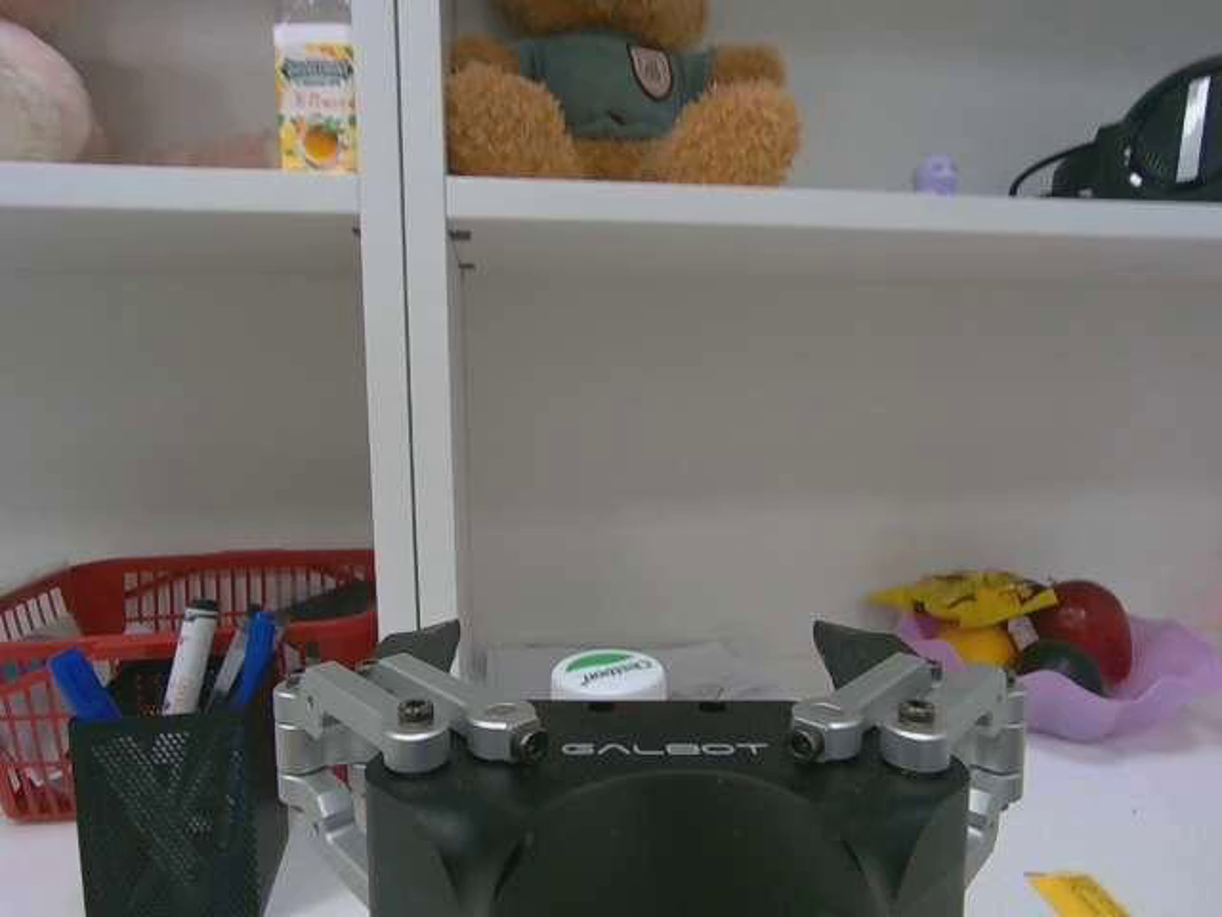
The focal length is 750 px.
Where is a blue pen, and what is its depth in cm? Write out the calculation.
Location: (90, 702)
Opposite edges: (61, 654), (103, 720)
Size in the image = √((103 - 61)² + (720 - 654)²) = 78 px
True size ≈ 3.4 cm
Distance from the camera = focal length × true size / size in the image = 750 × 3.4 / 78 = 32.7 cm
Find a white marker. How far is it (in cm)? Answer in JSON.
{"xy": [201, 616], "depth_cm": 38.2}
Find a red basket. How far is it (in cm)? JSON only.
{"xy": [107, 597], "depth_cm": 54.3}
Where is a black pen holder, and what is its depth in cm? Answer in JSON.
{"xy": [180, 812], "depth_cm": 33.3}
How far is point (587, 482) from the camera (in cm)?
61.6
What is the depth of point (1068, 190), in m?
0.54
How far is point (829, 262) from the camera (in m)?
0.50
